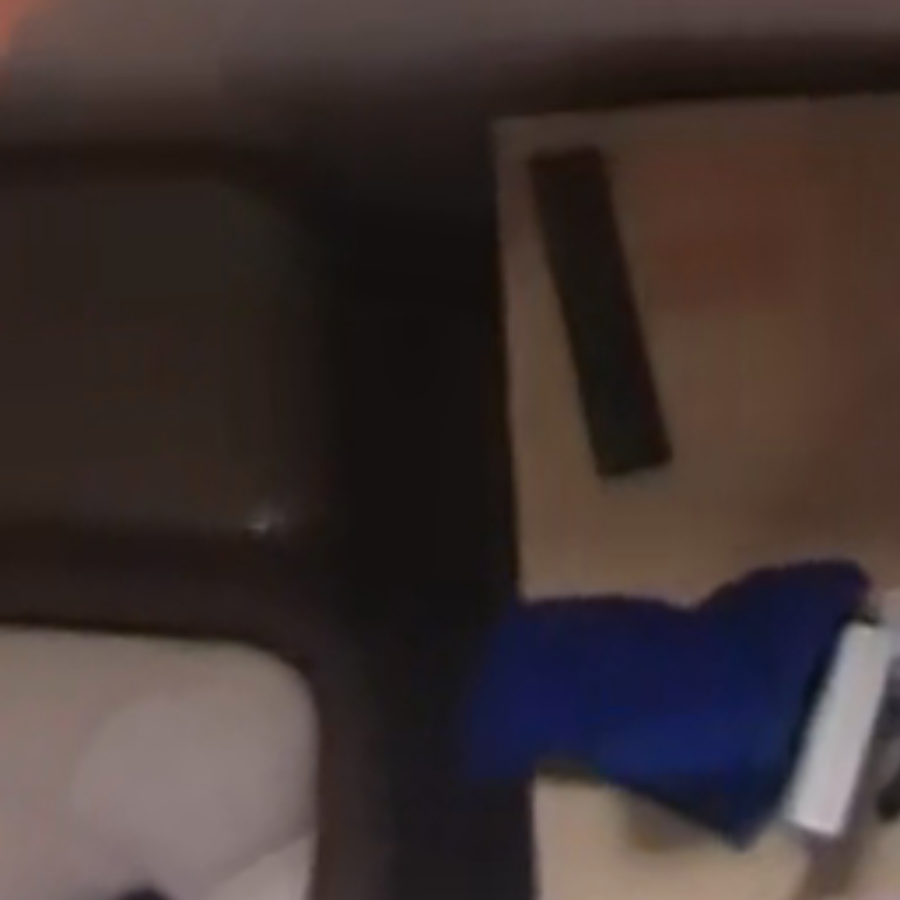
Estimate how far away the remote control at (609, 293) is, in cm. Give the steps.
Edge pixels: (562, 147), (634, 478)
True size across the view ≈ 16.9 cm
Size in the image = √((634 - 562)² + (478 - 147)²) = 339 px
Focal length ≈ 2510 px
Depth = focal length × true size / size in the image = 2510 × 16.9 / 339 = 125.1 cm
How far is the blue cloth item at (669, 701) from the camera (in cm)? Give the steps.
Edge pixels: (470, 696), (819, 696)
True size across the view ≈ 17.5 cm
Size in the image = 819 - 470 = 349 px
Depth = focal length × true size / size in the image = 2510 × 17.5 / 349 = 125.9 cm
